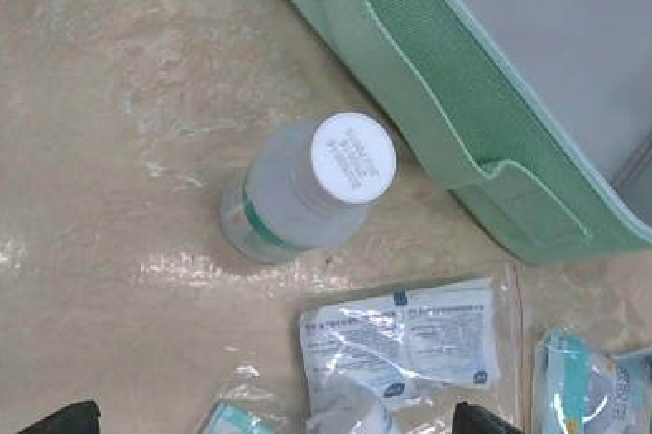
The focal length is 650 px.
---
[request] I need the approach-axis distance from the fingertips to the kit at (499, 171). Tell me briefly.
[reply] It's 0.129 m.
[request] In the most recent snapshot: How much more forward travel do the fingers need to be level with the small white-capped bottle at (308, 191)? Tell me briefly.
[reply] 0.079 m forward.
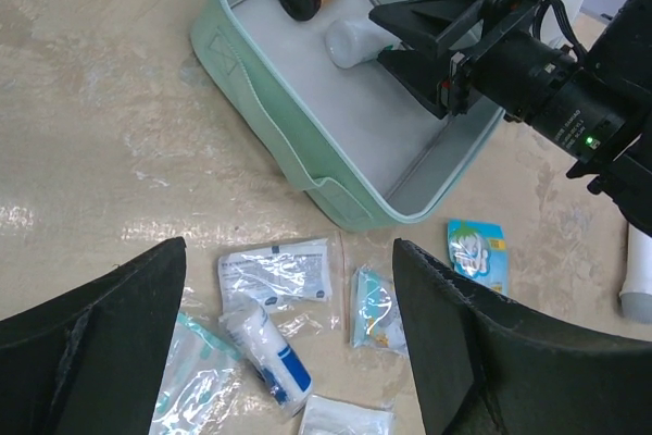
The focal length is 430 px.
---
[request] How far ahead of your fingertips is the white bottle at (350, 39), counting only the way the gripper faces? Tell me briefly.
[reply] 0.279 m ahead.
